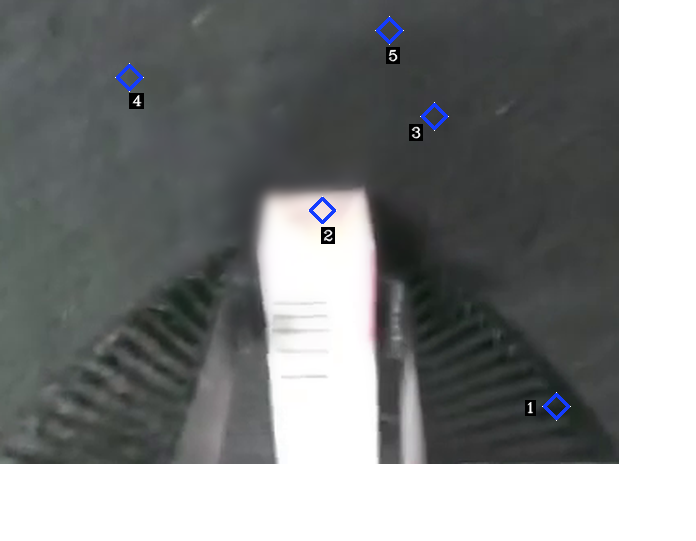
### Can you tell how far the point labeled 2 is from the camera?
11.3 cm

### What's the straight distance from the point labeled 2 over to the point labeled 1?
4.2 cm

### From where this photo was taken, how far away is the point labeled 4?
10.3 cm

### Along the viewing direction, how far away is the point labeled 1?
9.3 cm

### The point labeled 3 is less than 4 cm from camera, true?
no

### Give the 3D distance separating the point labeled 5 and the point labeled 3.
1.4 cm

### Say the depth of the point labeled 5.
9.6 cm

